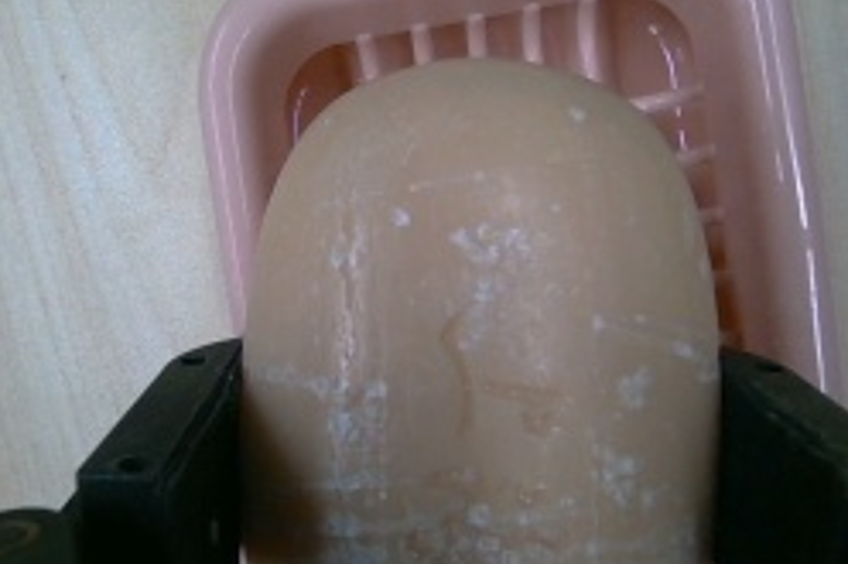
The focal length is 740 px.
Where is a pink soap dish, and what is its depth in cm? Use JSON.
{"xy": [641, 5], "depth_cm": 10.3}
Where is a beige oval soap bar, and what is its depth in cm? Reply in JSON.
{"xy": [480, 415], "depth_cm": 7.2}
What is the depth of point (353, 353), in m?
0.07
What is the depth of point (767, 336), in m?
0.10
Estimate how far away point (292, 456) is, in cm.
7.6
